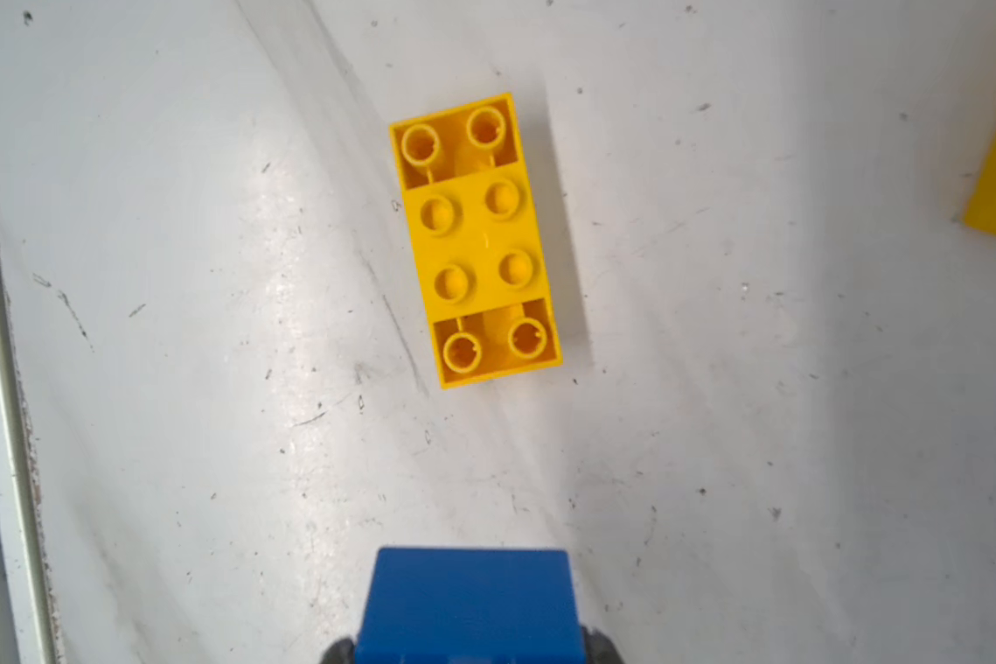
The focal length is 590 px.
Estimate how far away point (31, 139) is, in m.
0.174
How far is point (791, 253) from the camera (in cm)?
15.7
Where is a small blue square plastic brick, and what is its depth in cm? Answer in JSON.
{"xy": [469, 646], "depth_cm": 7.7}
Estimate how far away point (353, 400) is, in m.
0.170
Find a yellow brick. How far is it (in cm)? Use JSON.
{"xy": [457, 150], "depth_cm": 15.1}
